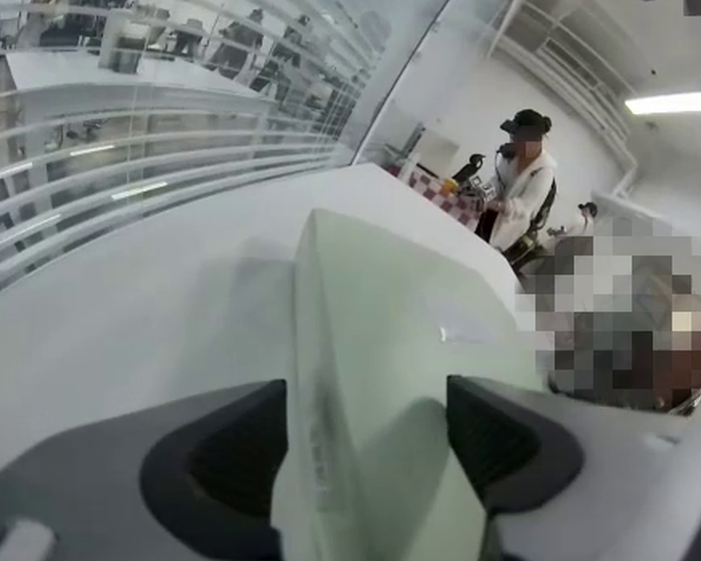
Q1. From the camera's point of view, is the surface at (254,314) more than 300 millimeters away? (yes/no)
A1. No

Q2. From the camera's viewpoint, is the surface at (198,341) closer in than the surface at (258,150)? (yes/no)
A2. Yes

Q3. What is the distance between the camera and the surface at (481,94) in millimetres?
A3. 2729 millimeters

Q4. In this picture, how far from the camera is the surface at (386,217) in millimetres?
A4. 462 millimeters

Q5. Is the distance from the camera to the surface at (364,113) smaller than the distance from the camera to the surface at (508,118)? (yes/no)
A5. Yes

